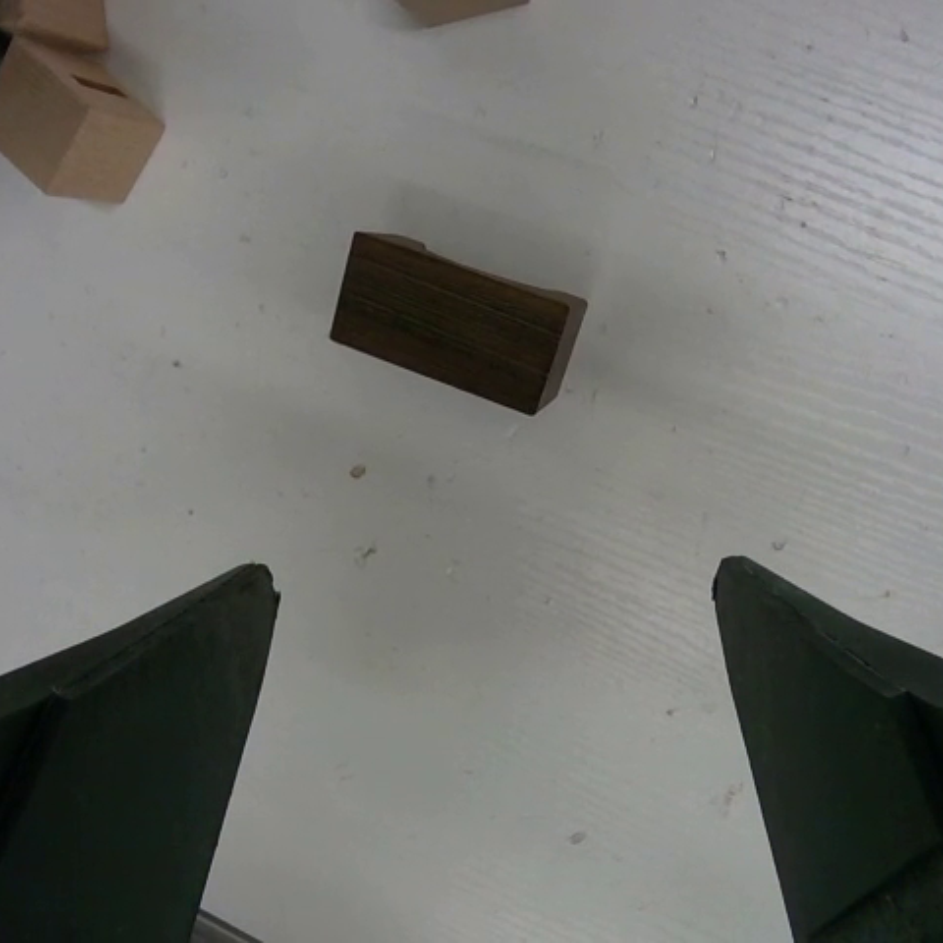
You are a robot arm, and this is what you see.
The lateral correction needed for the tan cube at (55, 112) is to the left.
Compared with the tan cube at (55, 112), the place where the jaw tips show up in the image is lower.
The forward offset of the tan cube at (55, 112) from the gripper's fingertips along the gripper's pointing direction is 0.128 meters.
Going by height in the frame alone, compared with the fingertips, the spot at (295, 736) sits lower.
